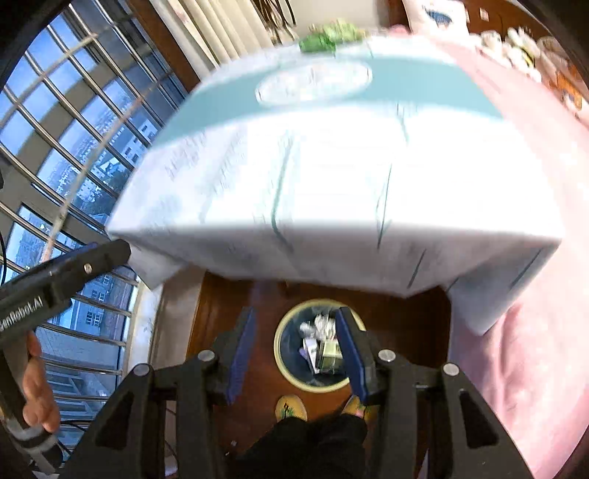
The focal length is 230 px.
<question>Estimate the distance between the camera and the spot at (449, 125). Roughly is fine.</question>
<answer>About 0.19 meters</answer>
<question>Work out which of the spot at (360, 86) and the spot at (345, 315) is closer to the camera.</question>
<answer>The spot at (345, 315)</answer>
<question>Any idea how far the spot at (345, 315) is from the spot at (374, 393)? Roughly is fine.</question>
<answer>About 0.05 meters</answer>
<question>From the spot at (269, 322), how far is the spot at (293, 405)? Roughly is fine.</question>
<answer>About 0.33 meters</answer>
<question>From the camera's point of view, which is nearer: the spot at (438, 254) or the spot at (374, 393)?</question>
<answer>The spot at (374, 393)</answer>
<question>Along the viewing direction, how far away is the spot at (269, 322)? Roughly is fine.</question>
<answer>About 0.84 meters</answer>
